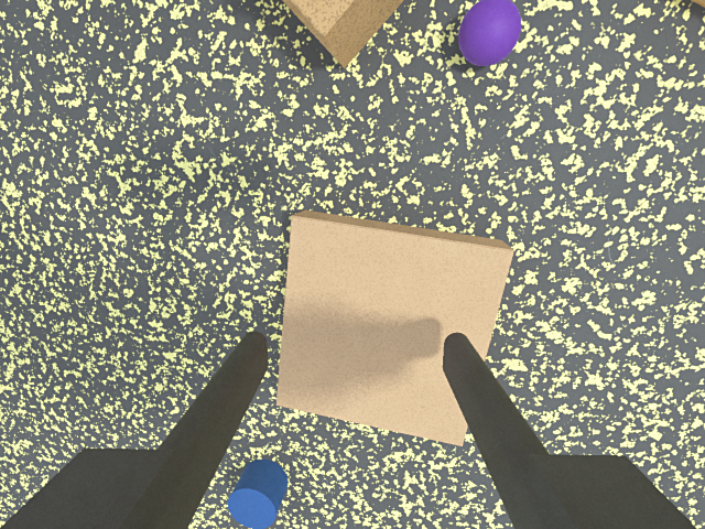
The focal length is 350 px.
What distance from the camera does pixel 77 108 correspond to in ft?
0.669

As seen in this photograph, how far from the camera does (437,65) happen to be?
0.557 feet

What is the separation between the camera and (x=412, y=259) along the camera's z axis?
0.170 metres

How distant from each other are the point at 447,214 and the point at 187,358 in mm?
190

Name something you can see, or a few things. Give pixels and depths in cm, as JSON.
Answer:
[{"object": "box", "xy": [383, 320], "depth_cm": 18.0}, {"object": "ball", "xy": [489, 32], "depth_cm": 14.2}, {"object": "cylinder", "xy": [258, 494], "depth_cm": 22.6}]

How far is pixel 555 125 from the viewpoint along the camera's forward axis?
0.169 metres

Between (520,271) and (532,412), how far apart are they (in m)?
0.087

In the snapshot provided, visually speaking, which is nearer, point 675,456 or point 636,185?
point 636,185

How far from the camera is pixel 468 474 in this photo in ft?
0.742

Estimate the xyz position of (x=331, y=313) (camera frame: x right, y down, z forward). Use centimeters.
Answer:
(-1.1, 2.5, 18.4)

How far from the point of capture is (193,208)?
0.684 ft

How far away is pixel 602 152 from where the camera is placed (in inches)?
6.63

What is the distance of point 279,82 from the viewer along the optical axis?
183mm

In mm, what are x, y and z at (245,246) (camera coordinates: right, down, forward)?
(-63, -11, 210)

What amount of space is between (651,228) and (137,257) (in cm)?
28.6

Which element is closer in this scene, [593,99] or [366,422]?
[593,99]

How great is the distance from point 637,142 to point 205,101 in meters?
0.216

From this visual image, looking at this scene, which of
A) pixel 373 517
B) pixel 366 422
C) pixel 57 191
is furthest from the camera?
pixel 373 517
